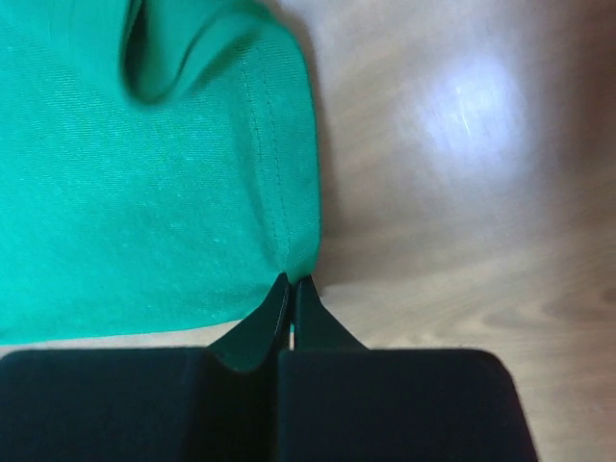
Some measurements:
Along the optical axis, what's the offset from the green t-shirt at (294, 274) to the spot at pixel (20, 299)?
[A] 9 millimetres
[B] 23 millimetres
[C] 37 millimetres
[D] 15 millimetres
[C]
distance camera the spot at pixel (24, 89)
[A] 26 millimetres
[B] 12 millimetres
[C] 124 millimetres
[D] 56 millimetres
[C]
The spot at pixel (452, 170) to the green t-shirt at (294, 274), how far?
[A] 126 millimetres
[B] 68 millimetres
[B]
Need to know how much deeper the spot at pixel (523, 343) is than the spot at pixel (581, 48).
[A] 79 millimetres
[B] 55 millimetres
[B]
